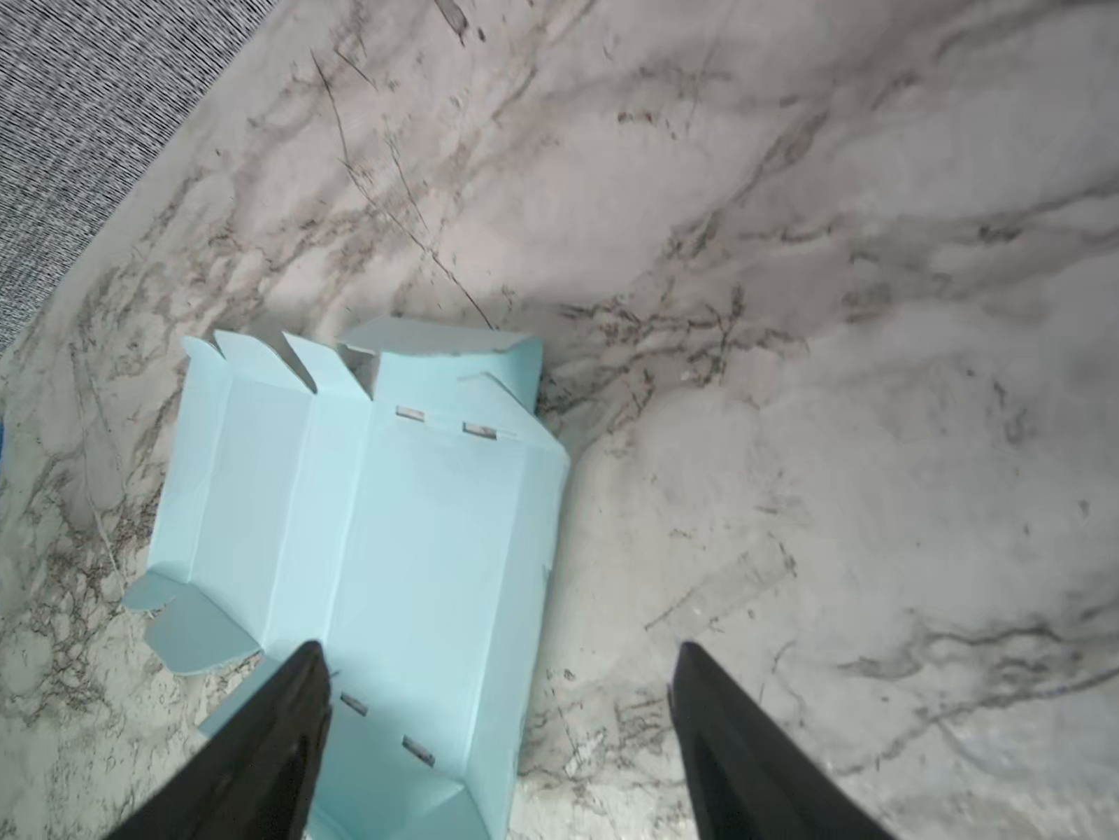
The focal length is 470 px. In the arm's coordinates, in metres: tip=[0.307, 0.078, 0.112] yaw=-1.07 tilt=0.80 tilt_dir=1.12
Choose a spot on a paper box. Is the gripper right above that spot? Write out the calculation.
Paper box: at (358, 517)
Spot straight below the gripper: (634, 577)
Offset right in the picture ≈ -0.150 m
Offset up in the picture ≈ 0.017 m
Picture right, in the arm's axes = (cos(yaw), sin(yaw)) = (cos(-1.07), sin(-1.07)) = (0.480, -0.877)
Picture up, in the arm's axes = (-sin(yaw), cos(yaw)) = (0.877, 0.480)
Move = offset right × picture right + offset up × picture up = -0.150 × (0.480, -0.877) + 0.017 × (0.877, 0.480) = (-0.057, 0.140) m
Target = tip + move = (0.307, 0.078) + (-0.057, 0.140) = (0.250, 0.218) m
Distance to move = √((-0.057)² + 0.140²) = 0.151 m
Lined up (within 0.02 m)? 0.151 ≥ 0.02, so no
